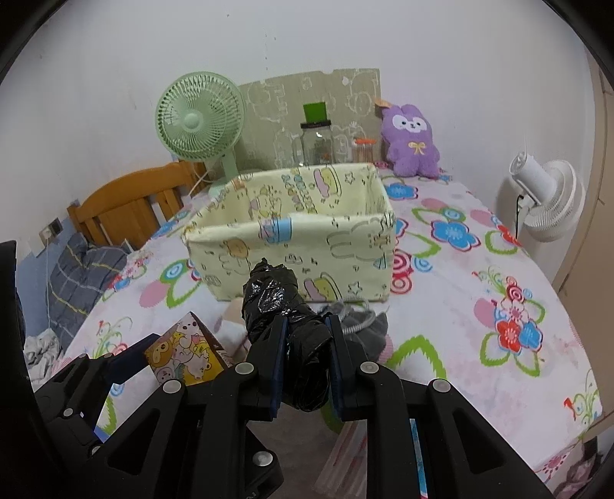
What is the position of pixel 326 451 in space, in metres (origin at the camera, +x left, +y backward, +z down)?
(-0.015, -0.127, 0.133)

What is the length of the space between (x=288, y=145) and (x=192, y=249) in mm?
535

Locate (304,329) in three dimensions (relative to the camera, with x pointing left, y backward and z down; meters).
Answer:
(0.000, -0.105, 0.031)

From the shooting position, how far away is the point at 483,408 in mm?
118

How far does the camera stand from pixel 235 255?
20.8cm

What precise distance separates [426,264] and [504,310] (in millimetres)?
113

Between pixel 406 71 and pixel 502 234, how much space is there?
1.641 ft

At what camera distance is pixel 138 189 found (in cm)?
69.9

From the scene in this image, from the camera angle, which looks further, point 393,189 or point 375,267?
point 393,189

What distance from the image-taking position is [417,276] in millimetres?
246

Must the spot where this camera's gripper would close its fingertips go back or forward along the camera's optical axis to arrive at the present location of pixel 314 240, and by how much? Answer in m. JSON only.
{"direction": "forward", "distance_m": 0.059}

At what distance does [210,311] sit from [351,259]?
16.8 centimetres

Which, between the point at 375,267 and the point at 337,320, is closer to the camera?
the point at 337,320

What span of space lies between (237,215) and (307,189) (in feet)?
0.33

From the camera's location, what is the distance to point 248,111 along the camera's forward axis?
1.853 ft

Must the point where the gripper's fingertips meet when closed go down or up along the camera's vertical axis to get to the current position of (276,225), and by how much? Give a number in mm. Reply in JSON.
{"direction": "up", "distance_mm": 65}

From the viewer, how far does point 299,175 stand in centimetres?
30.2

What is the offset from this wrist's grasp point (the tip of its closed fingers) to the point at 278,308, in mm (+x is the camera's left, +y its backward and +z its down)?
(17, -5, -11)

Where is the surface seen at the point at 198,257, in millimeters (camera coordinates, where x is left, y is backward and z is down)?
(103, -212, -5)

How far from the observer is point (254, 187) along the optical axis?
0.32 m

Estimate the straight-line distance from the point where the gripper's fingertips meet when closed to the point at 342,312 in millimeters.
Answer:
45

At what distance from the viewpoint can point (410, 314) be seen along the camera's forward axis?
0.21 m

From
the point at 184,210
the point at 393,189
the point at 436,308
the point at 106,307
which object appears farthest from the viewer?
the point at 184,210

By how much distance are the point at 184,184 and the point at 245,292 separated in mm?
695

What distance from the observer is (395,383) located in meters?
0.07

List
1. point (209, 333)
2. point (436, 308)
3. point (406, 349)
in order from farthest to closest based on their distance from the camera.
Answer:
point (436, 308)
point (406, 349)
point (209, 333)

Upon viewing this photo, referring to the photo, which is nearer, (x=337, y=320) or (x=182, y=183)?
(x=337, y=320)
